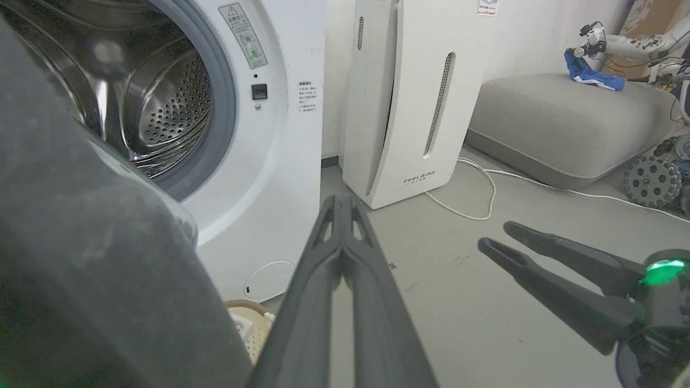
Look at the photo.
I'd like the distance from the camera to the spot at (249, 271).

56.9 cm.

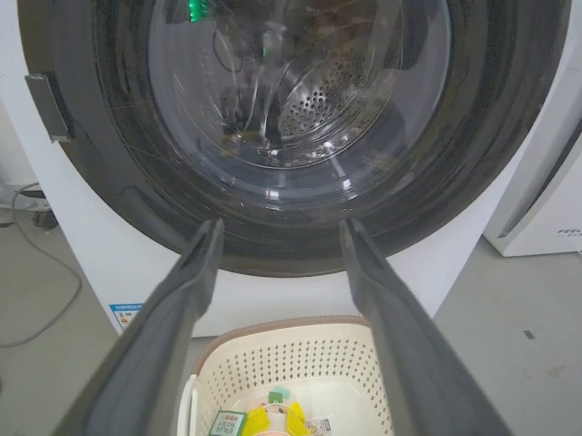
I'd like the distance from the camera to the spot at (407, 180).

35.3 cm.

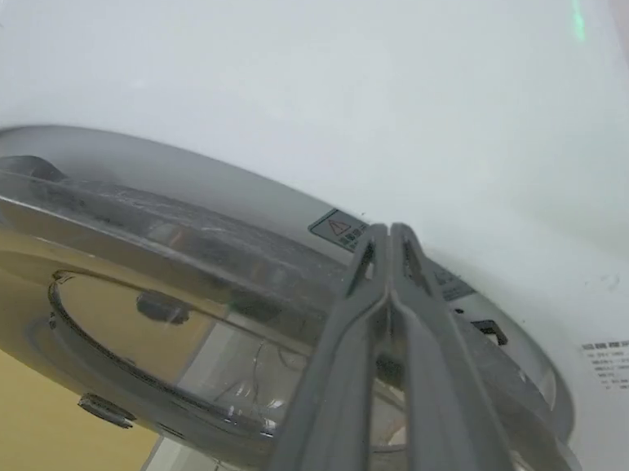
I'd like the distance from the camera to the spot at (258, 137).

12.9 cm.

